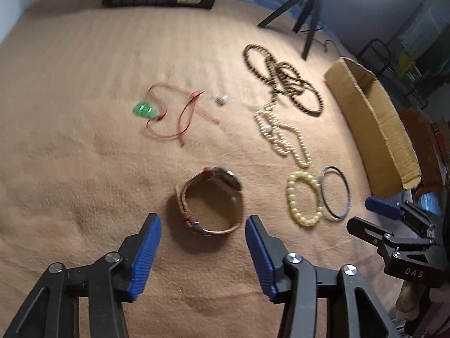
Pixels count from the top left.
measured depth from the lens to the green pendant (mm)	201
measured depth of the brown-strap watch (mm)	169
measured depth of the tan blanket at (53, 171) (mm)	156
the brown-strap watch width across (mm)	56
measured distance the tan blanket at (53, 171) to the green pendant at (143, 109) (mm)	115
